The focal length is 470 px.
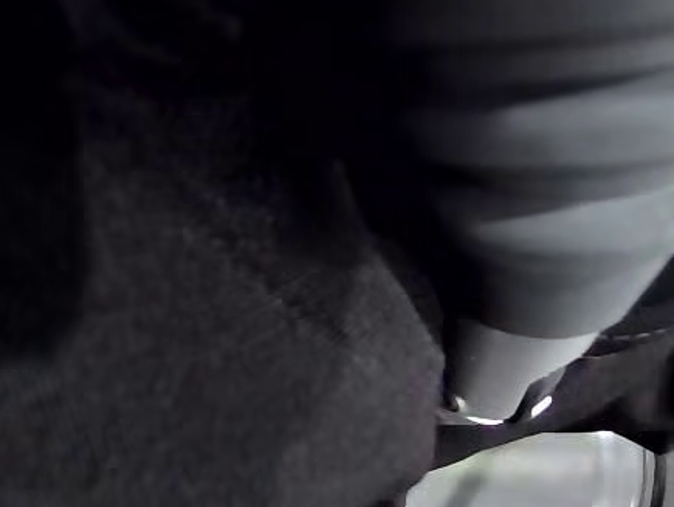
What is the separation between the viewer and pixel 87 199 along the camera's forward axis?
0.063 metres

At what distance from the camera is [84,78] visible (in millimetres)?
64

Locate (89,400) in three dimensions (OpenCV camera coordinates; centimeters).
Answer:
(-3.3, 2.0, 6.0)

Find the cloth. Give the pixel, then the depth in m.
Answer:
(98,386), 0.060 m

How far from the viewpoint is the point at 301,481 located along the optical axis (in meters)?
0.077

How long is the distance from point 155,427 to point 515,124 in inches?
2.40

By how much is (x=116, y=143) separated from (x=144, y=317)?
25mm

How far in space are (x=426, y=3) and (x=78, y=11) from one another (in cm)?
4.9

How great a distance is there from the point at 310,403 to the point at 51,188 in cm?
4.9

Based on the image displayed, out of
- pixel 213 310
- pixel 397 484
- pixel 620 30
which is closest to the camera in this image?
pixel 620 30

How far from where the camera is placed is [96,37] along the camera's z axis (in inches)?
2.57

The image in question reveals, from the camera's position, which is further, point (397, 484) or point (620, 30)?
point (397, 484)

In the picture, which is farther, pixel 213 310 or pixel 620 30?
pixel 213 310

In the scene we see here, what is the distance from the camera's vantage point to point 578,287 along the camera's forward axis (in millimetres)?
72

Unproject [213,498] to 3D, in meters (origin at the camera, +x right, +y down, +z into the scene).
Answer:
(-0.019, 0.037, 0.070)

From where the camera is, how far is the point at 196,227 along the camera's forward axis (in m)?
0.069

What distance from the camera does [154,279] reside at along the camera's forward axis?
6.6cm

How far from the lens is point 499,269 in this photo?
71 millimetres
